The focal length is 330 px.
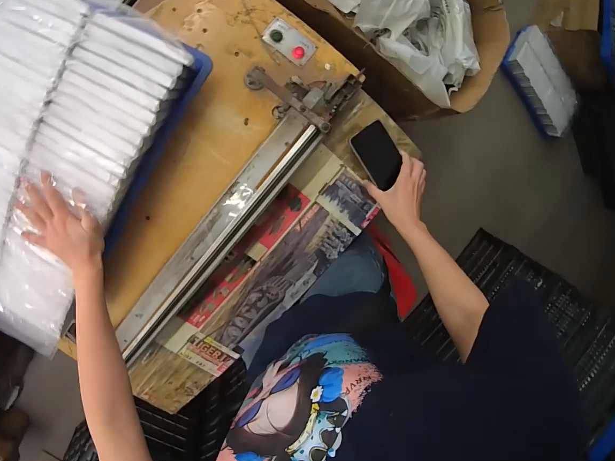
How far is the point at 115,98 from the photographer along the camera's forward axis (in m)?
0.339

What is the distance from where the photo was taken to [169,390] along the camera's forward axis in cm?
73.4

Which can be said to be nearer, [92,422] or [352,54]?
[92,422]

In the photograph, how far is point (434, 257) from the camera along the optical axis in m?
0.482

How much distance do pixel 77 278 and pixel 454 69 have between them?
880 millimetres

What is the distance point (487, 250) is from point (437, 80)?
118.6cm

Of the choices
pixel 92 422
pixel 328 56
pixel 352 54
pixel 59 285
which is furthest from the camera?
pixel 352 54

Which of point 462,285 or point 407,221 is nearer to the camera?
point 462,285

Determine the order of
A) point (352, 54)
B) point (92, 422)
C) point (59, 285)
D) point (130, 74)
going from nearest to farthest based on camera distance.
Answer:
point (92, 422)
point (130, 74)
point (59, 285)
point (352, 54)

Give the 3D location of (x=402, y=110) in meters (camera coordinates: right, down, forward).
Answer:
(0.227, -0.272, 0.709)

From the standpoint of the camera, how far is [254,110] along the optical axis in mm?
531

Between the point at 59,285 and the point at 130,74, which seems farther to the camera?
the point at 59,285

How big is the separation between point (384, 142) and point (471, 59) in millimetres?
325

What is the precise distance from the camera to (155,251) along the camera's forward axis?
22.52 inches

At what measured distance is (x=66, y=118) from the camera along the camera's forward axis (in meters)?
0.334

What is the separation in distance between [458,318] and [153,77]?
1.664ft

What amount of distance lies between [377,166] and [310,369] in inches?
17.87

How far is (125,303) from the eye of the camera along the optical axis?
591 millimetres

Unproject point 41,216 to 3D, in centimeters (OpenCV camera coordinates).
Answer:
(-37.7, -1.3, 36.0)

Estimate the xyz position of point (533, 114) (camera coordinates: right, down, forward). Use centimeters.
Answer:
(139.6, -64.2, 155.4)

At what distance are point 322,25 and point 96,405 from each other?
70.0 cm

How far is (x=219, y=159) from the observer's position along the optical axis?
542mm

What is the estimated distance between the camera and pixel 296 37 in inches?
19.49
